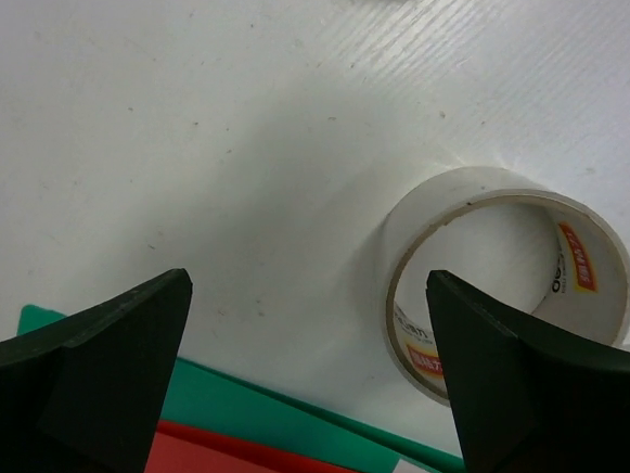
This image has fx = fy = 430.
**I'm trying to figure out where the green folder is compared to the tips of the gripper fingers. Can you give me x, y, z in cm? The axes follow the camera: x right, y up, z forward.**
-5.3, -6.8, 6.3

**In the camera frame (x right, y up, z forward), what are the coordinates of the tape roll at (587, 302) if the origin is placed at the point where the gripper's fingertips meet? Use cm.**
10.7, -1.0, 1.1

